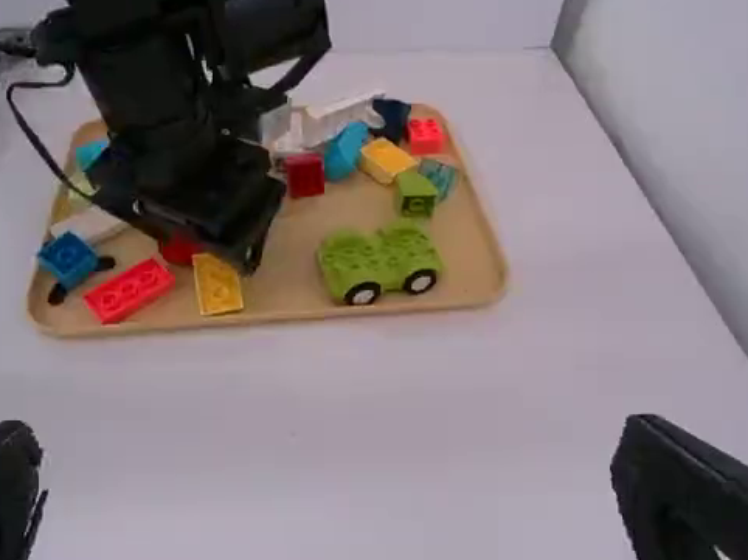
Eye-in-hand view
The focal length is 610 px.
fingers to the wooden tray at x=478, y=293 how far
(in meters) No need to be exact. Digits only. 0.42
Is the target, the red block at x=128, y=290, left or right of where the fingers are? left
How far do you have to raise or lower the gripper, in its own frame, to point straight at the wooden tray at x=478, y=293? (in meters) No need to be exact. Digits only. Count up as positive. -0.19
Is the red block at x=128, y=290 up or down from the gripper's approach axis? down
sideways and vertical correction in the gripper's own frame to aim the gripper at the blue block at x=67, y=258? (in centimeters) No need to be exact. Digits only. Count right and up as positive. [-20, -15]
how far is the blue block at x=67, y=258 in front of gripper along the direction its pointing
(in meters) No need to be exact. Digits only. 0.34
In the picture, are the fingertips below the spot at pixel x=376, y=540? no
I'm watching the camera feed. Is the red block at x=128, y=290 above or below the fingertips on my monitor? above
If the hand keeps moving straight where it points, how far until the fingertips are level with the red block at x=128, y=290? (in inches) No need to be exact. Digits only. 13
